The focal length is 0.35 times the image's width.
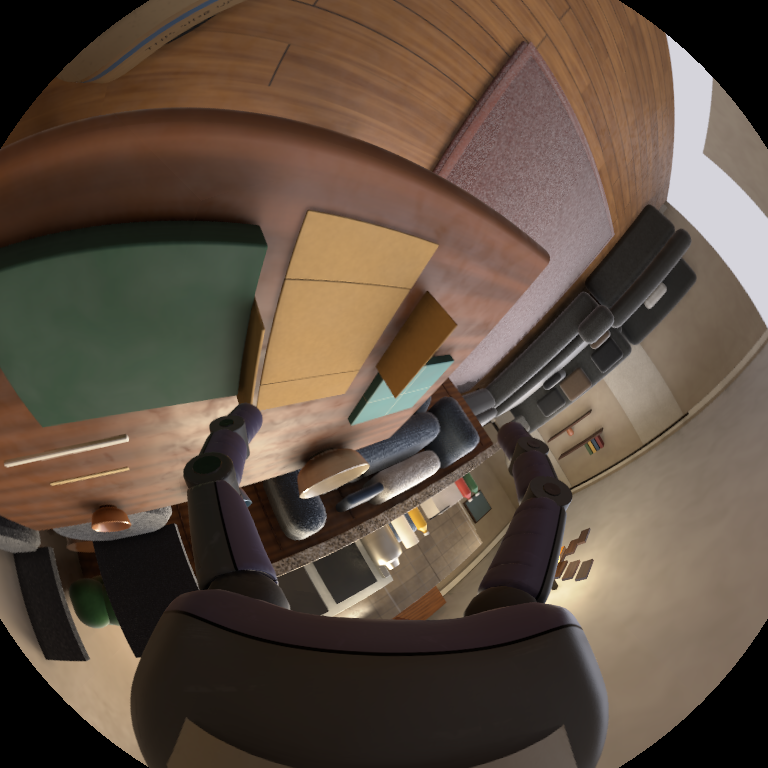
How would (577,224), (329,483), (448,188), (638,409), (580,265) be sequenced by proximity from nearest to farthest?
(448,188)
(329,483)
(577,224)
(580,265)
(638,409)

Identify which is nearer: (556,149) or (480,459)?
(556,149)

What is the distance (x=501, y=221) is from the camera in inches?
8.57

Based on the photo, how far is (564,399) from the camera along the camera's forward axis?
12.196ft

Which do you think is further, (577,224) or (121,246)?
(577,224)

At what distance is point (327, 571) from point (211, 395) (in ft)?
5.490

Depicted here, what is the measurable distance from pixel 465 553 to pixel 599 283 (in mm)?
3559

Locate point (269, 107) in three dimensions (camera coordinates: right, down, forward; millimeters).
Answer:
(-301, -728, 398)

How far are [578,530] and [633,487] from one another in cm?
103.2

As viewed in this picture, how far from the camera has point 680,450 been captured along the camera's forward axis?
203.6cm

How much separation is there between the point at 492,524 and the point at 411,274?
577.8 centimetres

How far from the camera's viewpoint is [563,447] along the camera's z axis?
13.912ft

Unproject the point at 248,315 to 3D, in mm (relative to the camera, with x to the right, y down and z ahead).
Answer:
(-79, -40, 142)

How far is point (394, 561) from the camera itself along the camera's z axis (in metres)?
1.350

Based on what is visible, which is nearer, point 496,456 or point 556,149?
point 556,149

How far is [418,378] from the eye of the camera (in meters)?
0.405

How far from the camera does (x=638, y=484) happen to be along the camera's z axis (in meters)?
2.436

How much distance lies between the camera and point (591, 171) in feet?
3.315

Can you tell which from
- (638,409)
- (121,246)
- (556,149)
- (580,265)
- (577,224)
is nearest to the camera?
(121,246)

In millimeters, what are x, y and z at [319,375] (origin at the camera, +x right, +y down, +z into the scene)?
(-69, -9, 284)

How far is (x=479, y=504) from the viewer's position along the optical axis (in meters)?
4.815

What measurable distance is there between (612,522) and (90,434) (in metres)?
4.168

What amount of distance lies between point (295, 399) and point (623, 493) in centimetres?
452.5
